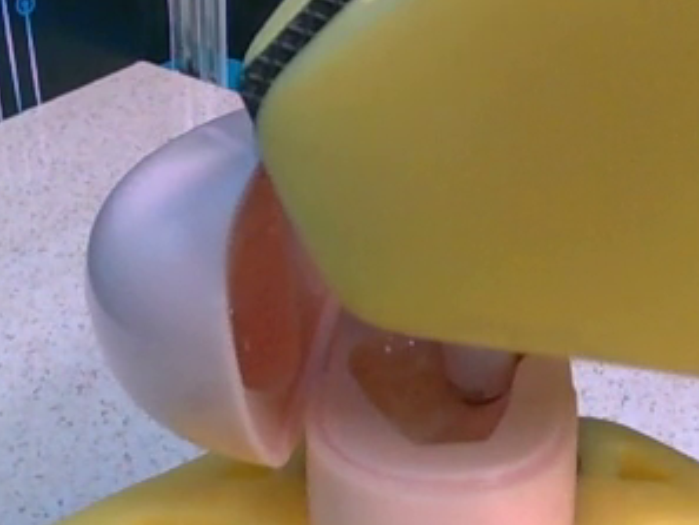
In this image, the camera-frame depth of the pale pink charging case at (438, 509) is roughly 6.0 centimeters.
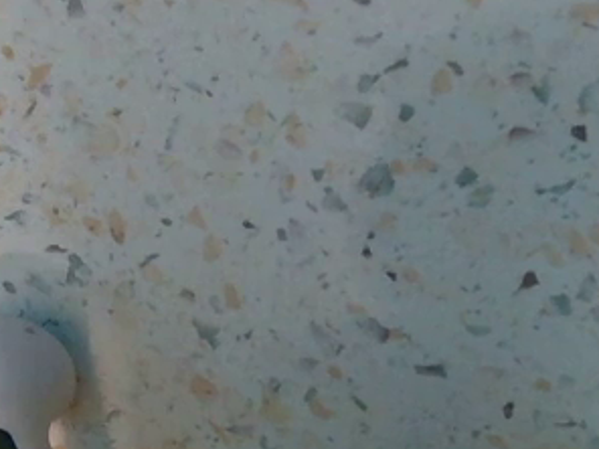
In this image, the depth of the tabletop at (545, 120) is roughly 7.9 centimeters.
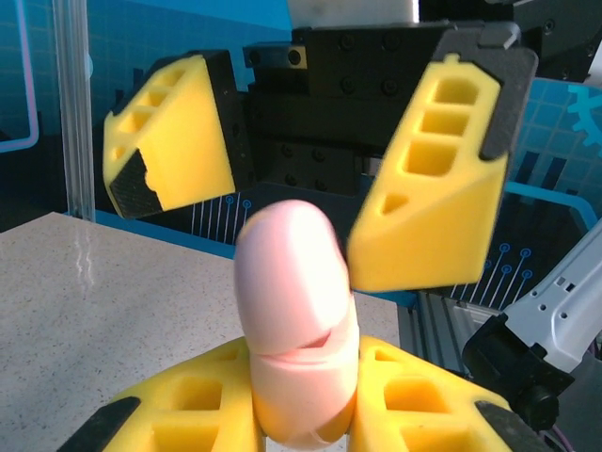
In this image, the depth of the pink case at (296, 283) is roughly 6.1 centimeters.
